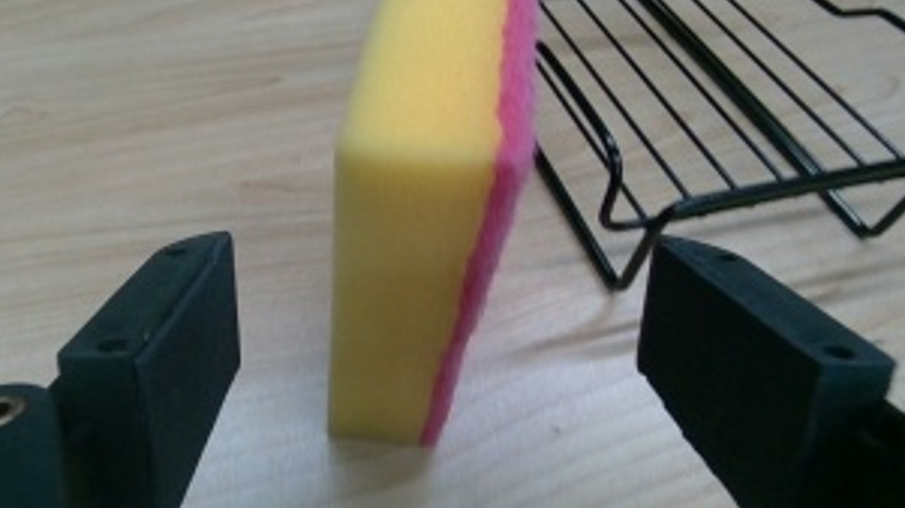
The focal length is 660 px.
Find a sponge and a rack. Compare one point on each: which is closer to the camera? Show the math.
Sponge: pixel (434, 148), depth ~ 10.1 cm
Rack: pixel (723, 121), depth ~ 27.8 cm
Compare the depths: 10.1 < 27.8
Closer: sponge
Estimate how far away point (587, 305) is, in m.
0.214
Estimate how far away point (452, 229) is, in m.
0.110
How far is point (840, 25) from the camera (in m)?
0.333
